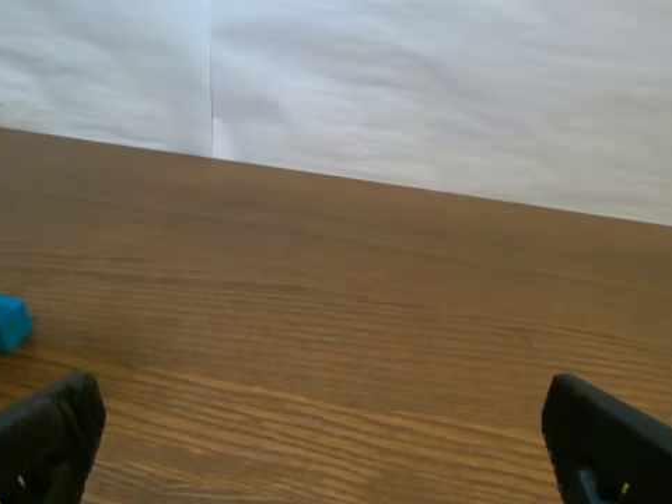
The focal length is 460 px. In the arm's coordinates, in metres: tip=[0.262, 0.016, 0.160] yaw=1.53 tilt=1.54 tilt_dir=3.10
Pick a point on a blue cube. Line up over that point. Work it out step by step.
Blue cube: at (0, 321)
Spot straight below the gripper: below the image
Offset right in the image ~ -0.209 m
Offset up in the image ~ 0.172 m
Image right, in the arm's axes = (cos(yaw), sin(yaw)) = (cos(1.53), sin(1.53)) = (0.041, 0.999)
Image up, in the arm's axes = (-sin(yaw), cos(yaw)) = (-0.999, 0.041)
Move = offset right * image right + offset up * image up = -0.209 * (0.041, 0.999) + 0.172 * (-0.999, 0.041) = (-0.180, -0.202) m
Target = tip + move = (0.262, 0.016) + (-0.180, -0.202) = (0.082, -0.186) m
Distance to move = sqrt((-0.180)**2 + (-0.202)**2) = 0.271 m
Already lined up (within 0.02 m)? 0.271 >= 0.02, so no
